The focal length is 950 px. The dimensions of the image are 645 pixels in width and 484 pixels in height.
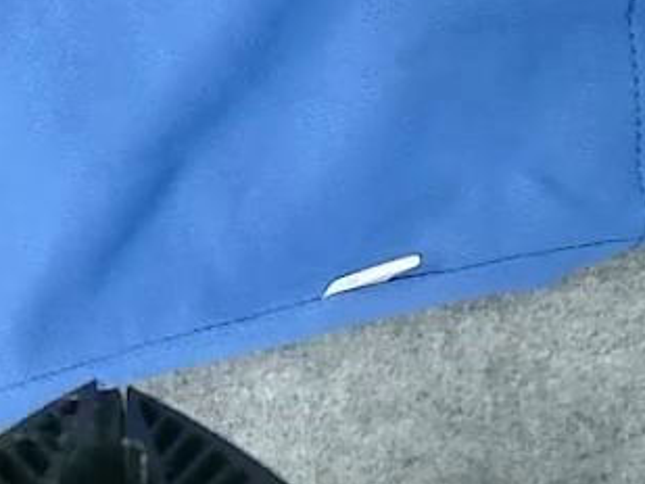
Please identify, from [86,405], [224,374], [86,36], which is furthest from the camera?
[224,374]

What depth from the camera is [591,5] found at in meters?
0.202

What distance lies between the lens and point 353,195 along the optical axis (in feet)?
0.655

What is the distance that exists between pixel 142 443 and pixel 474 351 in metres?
0.132

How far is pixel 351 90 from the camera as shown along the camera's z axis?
199mm

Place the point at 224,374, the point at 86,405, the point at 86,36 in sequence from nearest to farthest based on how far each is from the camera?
the point at 86,405 → the point at 86,36 → the point at 224,374

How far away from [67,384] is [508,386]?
11.0cm

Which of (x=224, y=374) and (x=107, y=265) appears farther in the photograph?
(x=224, y=374)

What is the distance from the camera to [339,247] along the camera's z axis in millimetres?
198

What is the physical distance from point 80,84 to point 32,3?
18 millimetres

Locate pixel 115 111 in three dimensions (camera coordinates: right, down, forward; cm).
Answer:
(-4.2, -2.7, 19.1)

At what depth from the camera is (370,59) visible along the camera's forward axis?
7.79 inches

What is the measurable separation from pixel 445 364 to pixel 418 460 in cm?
2.6

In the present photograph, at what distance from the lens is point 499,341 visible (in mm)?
238

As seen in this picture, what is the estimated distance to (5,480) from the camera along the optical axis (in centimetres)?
10.7

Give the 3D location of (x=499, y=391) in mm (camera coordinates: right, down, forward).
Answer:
(43, 37, 240)

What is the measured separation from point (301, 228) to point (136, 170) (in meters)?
0.036

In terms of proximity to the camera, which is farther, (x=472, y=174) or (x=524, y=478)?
(x=524, y=478)

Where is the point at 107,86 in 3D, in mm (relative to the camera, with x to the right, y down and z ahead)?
(-43, -32, 190)

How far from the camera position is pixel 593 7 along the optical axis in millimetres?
202

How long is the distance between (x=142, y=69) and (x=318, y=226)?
0.048 metres

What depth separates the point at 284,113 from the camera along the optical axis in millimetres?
198

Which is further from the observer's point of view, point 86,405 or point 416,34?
point 416,34
